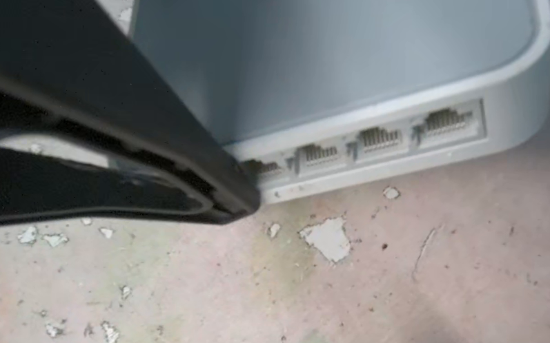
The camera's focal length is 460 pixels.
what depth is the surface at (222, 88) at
0.117 metres.
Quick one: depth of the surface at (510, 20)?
0.090 metres.
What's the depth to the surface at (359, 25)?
0.106 metres.
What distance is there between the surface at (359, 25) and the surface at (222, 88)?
0.034 metres.
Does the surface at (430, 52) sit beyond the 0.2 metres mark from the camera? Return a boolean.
False
